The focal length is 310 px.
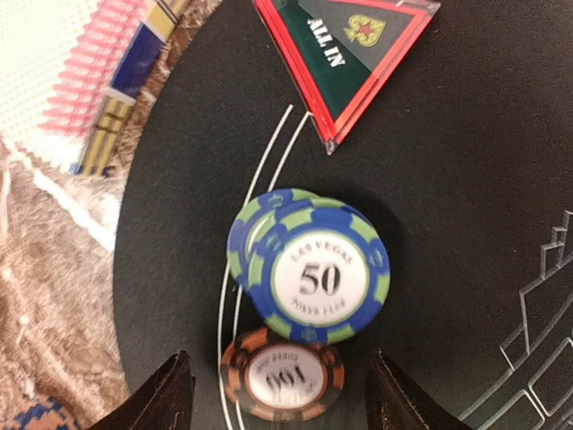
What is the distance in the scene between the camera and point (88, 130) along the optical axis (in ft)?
0.27

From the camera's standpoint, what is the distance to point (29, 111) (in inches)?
2.58

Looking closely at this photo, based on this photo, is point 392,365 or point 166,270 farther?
point 166,270

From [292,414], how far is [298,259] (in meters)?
0.06

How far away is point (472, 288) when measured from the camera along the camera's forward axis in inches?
3.84

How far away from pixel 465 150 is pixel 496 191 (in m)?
0.02

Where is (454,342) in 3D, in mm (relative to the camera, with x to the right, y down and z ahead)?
(69, 50, 100)

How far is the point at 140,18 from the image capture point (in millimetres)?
78

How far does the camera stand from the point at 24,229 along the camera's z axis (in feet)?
0.36

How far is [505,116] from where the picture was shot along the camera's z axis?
0.09 meters

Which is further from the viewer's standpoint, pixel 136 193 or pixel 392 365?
pixel 136 193

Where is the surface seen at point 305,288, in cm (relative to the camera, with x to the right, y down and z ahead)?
(0.8, 2.0, 8.3)

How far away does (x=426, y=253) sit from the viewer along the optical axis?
98mm

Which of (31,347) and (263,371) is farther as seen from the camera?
(31,347)

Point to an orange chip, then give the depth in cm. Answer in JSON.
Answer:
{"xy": [282, 374], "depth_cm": 9.4}

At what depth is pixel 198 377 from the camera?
4.22 inches

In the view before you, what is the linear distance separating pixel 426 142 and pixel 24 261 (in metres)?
0.18

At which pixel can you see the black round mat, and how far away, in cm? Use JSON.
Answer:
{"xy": [466, 207], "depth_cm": 9.5}

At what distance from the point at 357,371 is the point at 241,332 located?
46 millimetres
